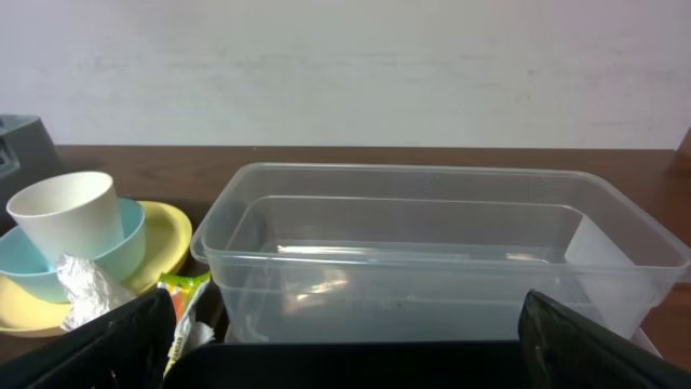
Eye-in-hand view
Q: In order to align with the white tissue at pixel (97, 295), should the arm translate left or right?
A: Left
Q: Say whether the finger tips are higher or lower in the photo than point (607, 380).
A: Higher
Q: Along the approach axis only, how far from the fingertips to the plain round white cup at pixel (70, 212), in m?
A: 0.17 m
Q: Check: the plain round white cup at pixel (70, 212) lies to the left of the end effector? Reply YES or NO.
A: YES
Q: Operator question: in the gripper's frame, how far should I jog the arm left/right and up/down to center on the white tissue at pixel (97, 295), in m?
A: 0.18 m left, 0.10 m down
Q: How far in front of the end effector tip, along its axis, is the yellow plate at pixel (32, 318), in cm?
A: 15 cm
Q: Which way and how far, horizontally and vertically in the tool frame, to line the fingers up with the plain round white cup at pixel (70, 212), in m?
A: 0.22 m left, 0.06 m down
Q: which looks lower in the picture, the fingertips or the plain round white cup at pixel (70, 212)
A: The fingertips
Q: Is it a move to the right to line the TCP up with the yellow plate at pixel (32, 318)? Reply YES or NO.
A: NO
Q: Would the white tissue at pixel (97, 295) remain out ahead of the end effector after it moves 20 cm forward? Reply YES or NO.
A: NO
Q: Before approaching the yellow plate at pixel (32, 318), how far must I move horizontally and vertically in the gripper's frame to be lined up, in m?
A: 0.26 m left, 0.14 m down
